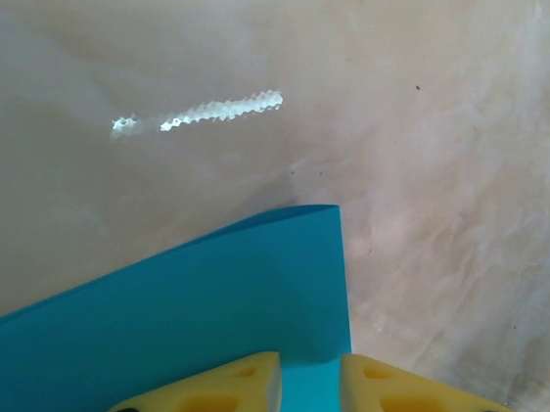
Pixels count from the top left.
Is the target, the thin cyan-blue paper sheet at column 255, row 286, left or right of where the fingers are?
Left
